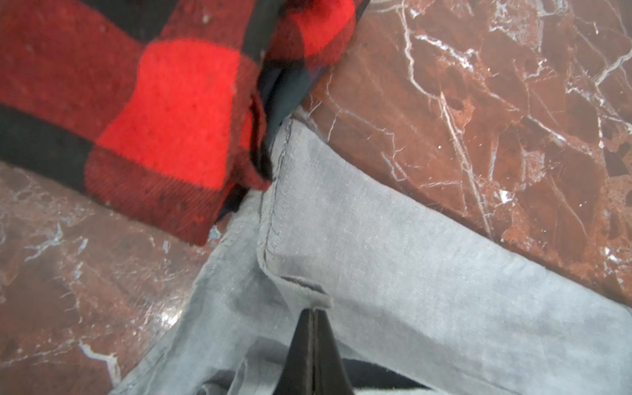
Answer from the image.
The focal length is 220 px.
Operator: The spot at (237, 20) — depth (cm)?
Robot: Close to 6.3 centimetres.
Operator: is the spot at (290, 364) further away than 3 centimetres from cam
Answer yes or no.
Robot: yes
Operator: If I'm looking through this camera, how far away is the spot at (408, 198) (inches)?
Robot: Its depth is about 6.1 inches.
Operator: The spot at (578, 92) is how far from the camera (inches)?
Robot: Estimated at 8.0 inches.
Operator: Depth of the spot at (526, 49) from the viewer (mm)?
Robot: The depth is 198 millimetres.
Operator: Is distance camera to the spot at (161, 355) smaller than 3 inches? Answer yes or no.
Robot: no
